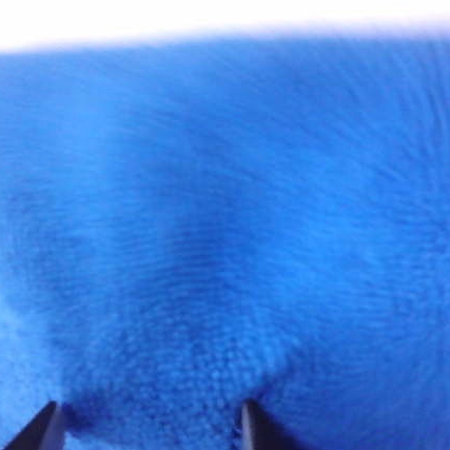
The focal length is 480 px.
Q: How far the fingers are from the fuzzy blue rag?
A: 1.5 inches
